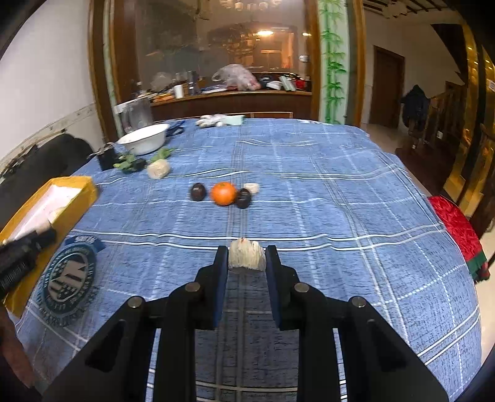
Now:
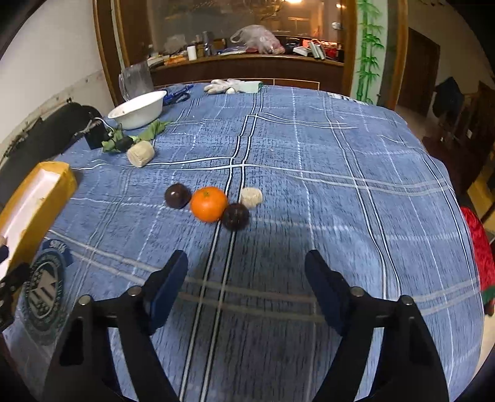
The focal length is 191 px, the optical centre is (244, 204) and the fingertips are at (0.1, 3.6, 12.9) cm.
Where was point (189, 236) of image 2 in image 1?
[211, 215]
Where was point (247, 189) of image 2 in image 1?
[247, 183]
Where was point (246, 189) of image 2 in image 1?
[247, 183]
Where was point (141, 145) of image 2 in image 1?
[159, 162]
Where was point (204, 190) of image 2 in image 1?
[219, 183]
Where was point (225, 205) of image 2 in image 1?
[236, 193]
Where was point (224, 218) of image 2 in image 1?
[236, 200]
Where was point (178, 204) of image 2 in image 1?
[199, 197]
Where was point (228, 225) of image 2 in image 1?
[239, 204]
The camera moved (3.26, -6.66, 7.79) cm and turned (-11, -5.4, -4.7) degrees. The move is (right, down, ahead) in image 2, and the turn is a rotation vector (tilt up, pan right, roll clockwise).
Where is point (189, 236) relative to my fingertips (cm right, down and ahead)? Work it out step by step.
Match in image 1: (211, 215)
Lens distortion: small
Corrected for the turn = (211, 215) rotated by (11, 5.4, 4.7) degrees = (230, 176)
Shift in y = 176 - 236 = -60 px
Pixels from centre = 176 - 204 = -28 px
Depth = (focal length × move down - pixels from centre × move ahead) / shift = (191 × (-6.66) - (-28) × 7.79) / (-60) = (-1272.06 - (-218.12)) / (-60) = -1053.94 / (-60) = 17.6 cm
Right of the camera ≈ -5.3 cm
Down from the camera ≈ 3.1 cm
From the fingertips = (right, down, depth) - fingertips = (-5.3, 3.1, 17.6) - (0.1, 3.6, 12.9) = (-5.4, -0.5, 4.7) cm
Between the fingers? no
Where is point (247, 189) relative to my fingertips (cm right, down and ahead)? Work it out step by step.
Match in image 1: (247, 183)
Lens distortion: small
Corrected for the turn = (247, 183) rotated by (11, 5.4, 4.7) degrees = (269, 145)
Shift in y = 145 - 189 = -44 px
Pixels from centre = 145 - 204 = -59 px
Depth = (focal length × move down - pixels from centre × move ahead) / shift = (191 × (-6.66) - (-59) × 7.79) / (-44) = (-1272.06 - (-459.61)) / (-44) = -812.45 / (-44) = 18.5 cm
Right of the camera = (x - centre x) × depth / focal length = (247 - 244) × 18.5 / 191 = 0.3 cm
Down from the camera = (y - centre y) × depth / focal length = (189 - 204) × 18.5 / 191 = -1.5 cm
From the fingertips = (right, down, depth) - fingertips = (0.3, -1.5, 18.5) - (0.1, 3.6, 12.9) = (0.2, -5.1, 5.6) cm
Between the fingers? no
